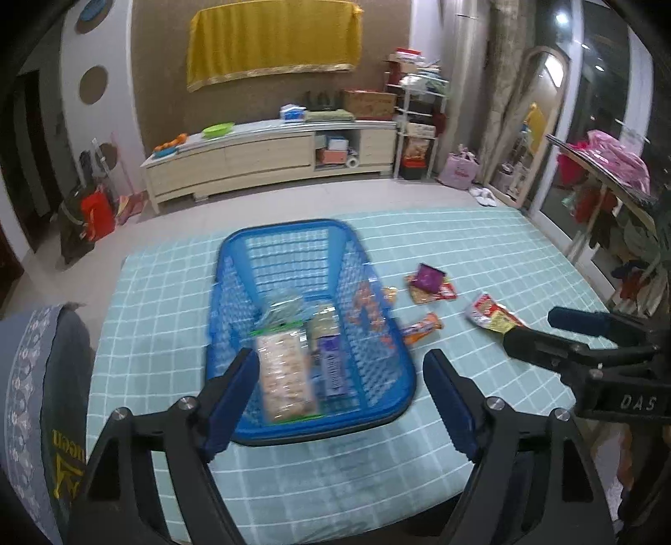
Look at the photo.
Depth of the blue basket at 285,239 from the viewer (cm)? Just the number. 33.9
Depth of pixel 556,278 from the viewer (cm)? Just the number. 49.1
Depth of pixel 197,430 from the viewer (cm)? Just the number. 6.2
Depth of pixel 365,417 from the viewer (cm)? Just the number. 17.7
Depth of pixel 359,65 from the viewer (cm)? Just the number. 133.0
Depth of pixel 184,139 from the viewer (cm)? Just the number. 115.2
